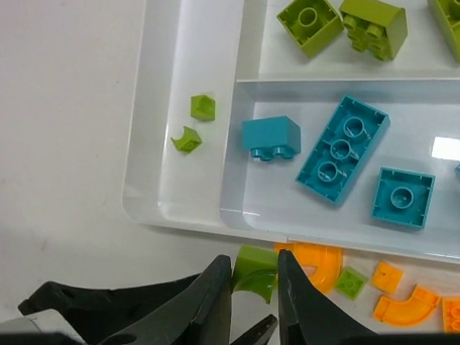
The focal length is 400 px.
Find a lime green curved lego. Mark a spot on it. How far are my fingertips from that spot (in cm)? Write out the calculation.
Where the fingertips would meet: pixel (255, 261), depth: about 14.9 cm
Lime green curved lego: pixel (255, 265), depth: about 14.9 cm
Ahead = object depth - fingertip depth = 14.9 - 14.9 = 0.0 cm
Right of the fingertips: about 0.0 cm
Down from the fingertips: about 0.2 cm
Straight-line distance = sqrt(ahead^2 + right^2 + down^2) = sqrt(0.0^2 + 0.0^2 + 0.2^2) = 0.2 cm
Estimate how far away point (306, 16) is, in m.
0.268
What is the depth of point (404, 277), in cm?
25.8
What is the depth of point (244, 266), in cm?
15.0
